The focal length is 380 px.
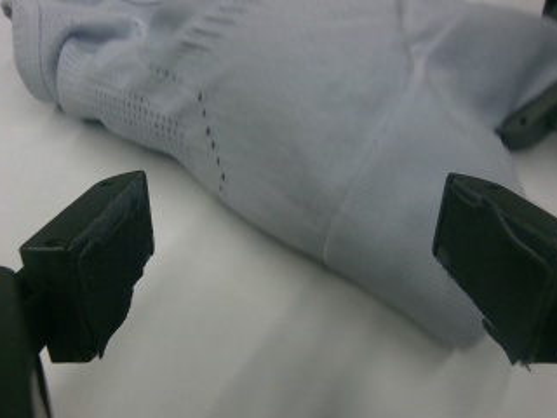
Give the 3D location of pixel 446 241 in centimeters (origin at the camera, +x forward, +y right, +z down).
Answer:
(9.9, 4.3, 0.8)

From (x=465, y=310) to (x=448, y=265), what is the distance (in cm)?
3.3

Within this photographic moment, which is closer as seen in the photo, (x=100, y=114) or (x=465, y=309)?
(x=465, y=309)

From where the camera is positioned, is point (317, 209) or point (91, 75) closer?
point (317, 209)

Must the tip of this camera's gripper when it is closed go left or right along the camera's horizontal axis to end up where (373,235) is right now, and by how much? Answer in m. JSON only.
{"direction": "right", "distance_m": 0.026}

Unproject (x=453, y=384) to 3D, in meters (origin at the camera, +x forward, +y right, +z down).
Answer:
(0.127, 0.059, 0.059)

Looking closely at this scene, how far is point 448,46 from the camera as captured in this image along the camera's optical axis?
167mm

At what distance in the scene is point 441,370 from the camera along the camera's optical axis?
130mm

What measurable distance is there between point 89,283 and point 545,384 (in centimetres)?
14.3

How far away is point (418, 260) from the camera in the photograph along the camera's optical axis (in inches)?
4.85

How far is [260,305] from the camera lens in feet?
0.481

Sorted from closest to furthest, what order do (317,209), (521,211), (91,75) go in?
(521,211) → (317,209) → (91,75)

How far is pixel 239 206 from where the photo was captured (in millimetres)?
159

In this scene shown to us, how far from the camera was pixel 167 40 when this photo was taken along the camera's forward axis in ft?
0.527

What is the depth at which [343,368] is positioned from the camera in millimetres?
131

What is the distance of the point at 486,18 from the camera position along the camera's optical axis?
0.554 feet

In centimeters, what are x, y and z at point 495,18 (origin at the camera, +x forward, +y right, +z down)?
(16.9, 9.6, -8.4)

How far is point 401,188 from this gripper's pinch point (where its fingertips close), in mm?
42

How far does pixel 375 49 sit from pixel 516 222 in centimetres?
10.6

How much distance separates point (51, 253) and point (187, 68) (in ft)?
0.370

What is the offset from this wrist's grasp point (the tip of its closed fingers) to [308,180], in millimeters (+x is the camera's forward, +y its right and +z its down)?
(28, 4, -13)

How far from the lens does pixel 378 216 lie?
133 millimetres

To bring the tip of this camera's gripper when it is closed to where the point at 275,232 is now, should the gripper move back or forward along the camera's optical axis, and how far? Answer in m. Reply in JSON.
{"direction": "forward", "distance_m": 0.043}

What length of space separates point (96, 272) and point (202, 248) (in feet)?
0.288

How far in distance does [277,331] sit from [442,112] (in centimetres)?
10.8

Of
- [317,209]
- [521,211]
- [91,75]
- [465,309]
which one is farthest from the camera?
[91,75]

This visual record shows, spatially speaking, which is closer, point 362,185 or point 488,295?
point 488,295
